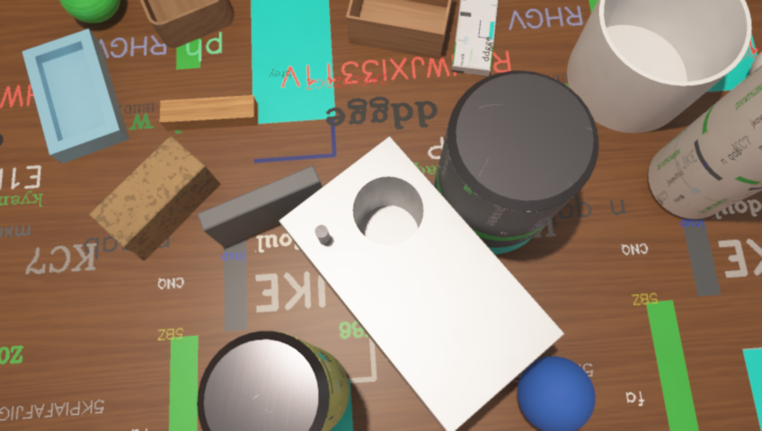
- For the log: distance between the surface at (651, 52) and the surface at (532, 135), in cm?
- 19.1 cm
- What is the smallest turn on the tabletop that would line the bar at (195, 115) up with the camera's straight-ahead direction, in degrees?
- 89°
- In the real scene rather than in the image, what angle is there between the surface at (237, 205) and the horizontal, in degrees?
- 0°
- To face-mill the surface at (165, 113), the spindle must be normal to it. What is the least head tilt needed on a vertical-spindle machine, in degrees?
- 0°
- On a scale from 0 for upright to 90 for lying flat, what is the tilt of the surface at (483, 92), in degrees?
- 89°
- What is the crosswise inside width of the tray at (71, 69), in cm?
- 3.2 cm
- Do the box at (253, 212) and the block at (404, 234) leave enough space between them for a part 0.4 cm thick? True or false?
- true
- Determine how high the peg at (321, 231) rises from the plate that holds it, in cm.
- 1.9 cm
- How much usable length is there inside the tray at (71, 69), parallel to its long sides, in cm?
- 6.7 cm
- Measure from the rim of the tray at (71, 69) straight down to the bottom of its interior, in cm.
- 0.9 cm
